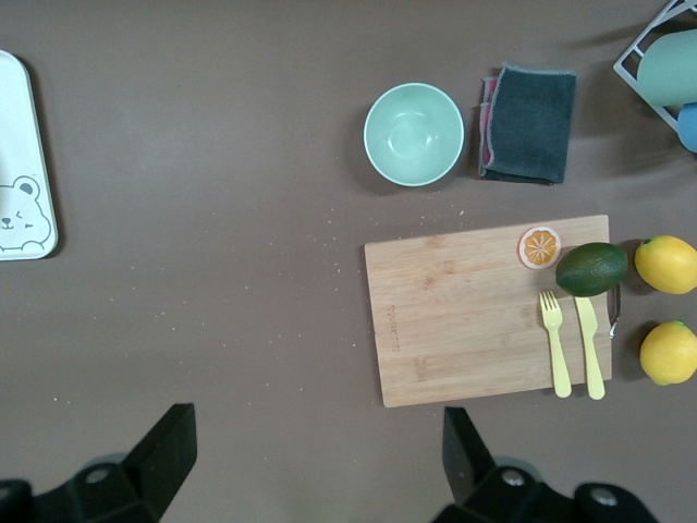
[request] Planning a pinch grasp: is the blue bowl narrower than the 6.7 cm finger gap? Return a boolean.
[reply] false
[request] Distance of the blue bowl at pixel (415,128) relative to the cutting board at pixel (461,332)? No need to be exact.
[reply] 28 cm
